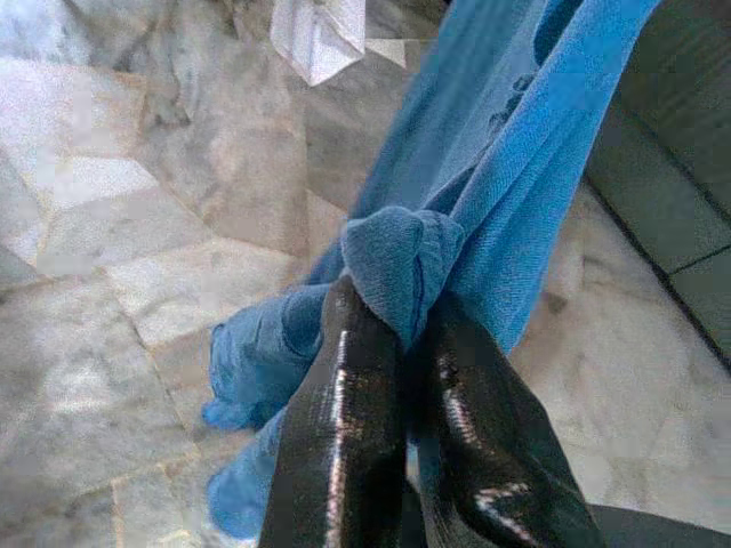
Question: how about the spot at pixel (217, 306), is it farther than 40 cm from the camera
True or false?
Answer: True.

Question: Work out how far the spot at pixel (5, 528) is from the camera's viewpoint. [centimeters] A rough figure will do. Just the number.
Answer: 55

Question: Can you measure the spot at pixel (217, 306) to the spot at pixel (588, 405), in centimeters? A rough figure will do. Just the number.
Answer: 69

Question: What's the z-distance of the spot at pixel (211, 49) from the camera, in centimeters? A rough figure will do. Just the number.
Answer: 96

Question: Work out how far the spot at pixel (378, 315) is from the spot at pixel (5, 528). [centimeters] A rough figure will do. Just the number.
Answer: 71

